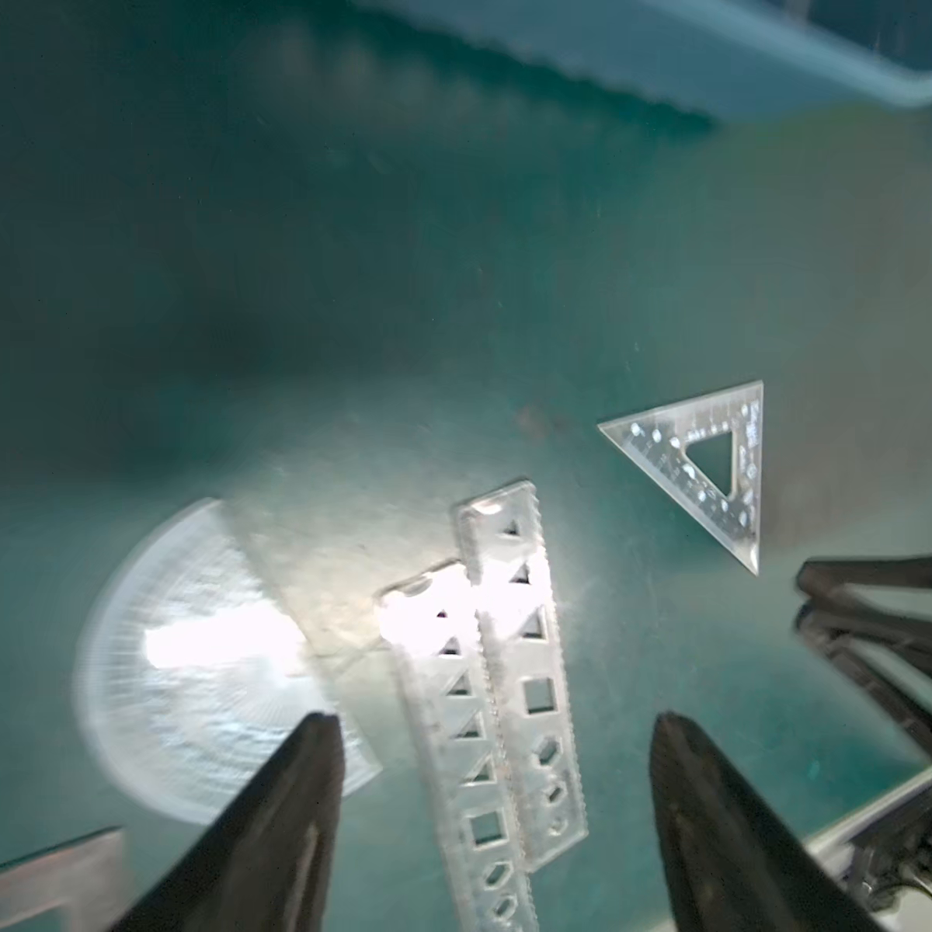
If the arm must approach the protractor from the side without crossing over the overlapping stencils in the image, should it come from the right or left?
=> left
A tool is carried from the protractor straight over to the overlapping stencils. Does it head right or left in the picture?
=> right
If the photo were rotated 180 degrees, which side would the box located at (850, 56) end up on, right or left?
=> left
